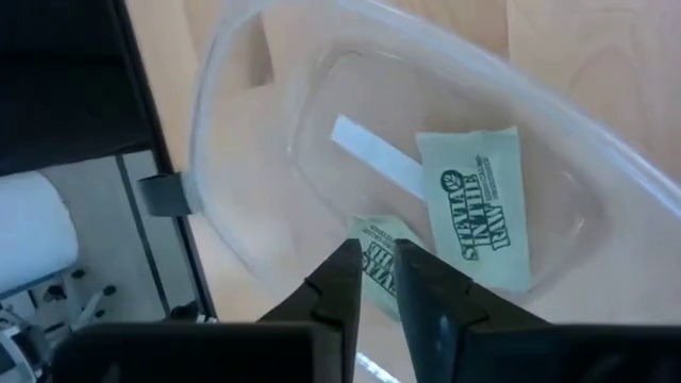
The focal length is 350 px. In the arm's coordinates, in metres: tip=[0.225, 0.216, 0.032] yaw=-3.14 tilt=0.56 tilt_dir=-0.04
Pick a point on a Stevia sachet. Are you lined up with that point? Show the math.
Stevia sachet: at (375, 265)
Going straight down, the gripper lands at: (415, 215)
Gap right in the image ≈ -0.013 m
Gap up in the image ≈ -0.024 m
Image right, in the arm's axes = (cos(yaw), sin(yaw)) = (cos(-3.14), sin(-3.14)) = (-1.000, -0.002)
Image up, in the arm's axes = (-sin(yaw), cos(yaw)) = (0.002, -1.000)
Move = gap right · image right + gap up · image up = -0.013 · (-1.000, -0.002) + (-0.024) · (0.002, -1.000) = (0.013, 0.024) m
Target = tip + move = (0.225, 0.216) + (0.013, 0.024) = (0.238, 0.240) m
Distance to move = √(0.013² + 0.024²) = 0.027 m
Lined up (within 0.02 m)? 0.027 ≥ 0.02, so no
